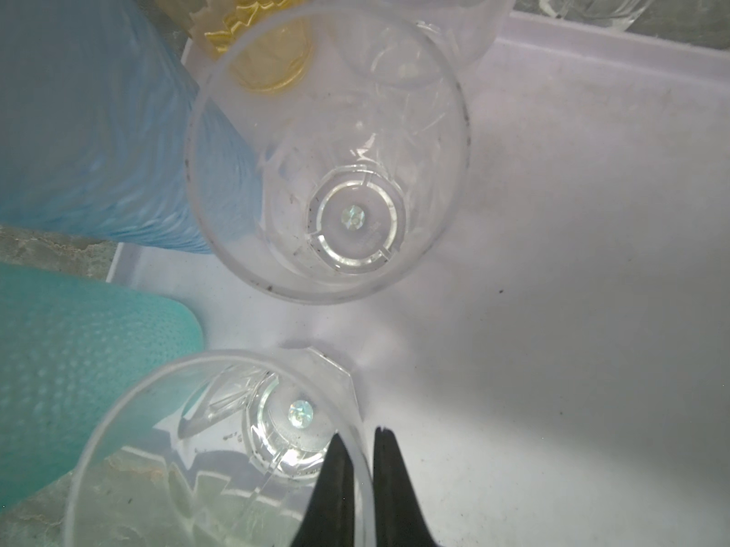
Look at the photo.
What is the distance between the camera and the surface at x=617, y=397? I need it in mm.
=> 155
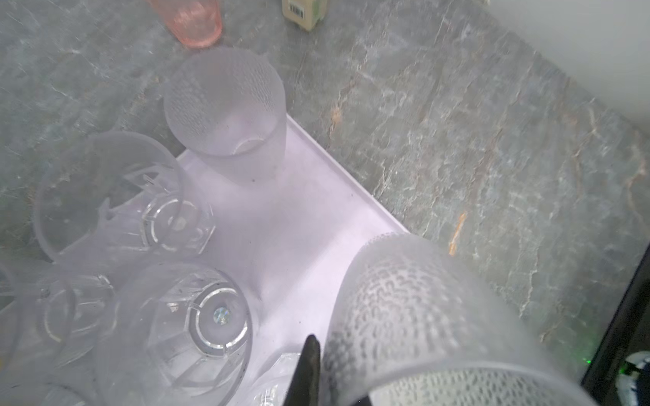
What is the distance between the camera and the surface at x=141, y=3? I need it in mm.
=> 304
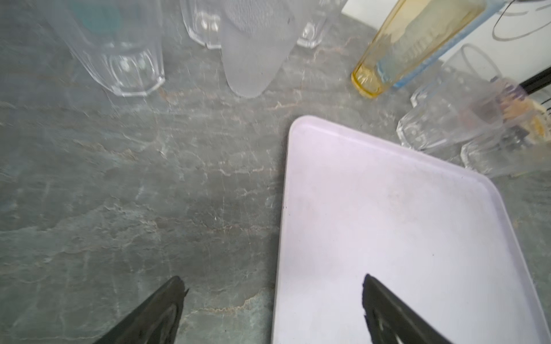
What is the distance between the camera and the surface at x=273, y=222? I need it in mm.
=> 199
